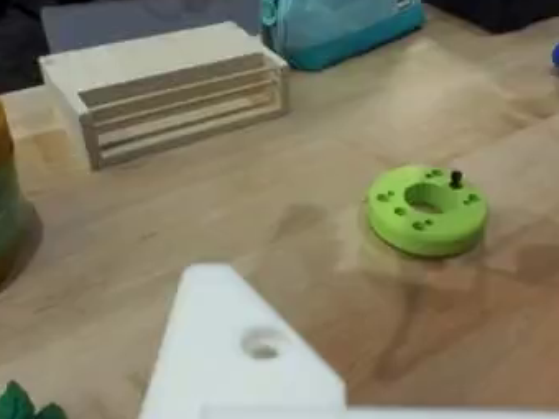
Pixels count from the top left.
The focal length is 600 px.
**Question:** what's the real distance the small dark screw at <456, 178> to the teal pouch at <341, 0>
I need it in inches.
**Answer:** That's roughly 11.3 inches.

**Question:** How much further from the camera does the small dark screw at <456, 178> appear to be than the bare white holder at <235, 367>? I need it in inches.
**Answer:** That's about 13.3 inches.

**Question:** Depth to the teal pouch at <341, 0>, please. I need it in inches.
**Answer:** About 24.9 inches.

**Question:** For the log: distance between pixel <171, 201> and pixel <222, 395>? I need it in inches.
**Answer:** My estimate is 14.9 inches.

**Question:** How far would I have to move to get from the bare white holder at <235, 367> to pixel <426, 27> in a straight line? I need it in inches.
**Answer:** Around 28.2 inches, point to point.

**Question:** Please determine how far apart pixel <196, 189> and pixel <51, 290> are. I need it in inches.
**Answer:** roughly 5.1 inches

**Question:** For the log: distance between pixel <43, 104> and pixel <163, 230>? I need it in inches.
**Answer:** Around 8.8 inches.

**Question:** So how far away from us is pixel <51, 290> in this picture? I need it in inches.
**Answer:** About 15.5 inches.

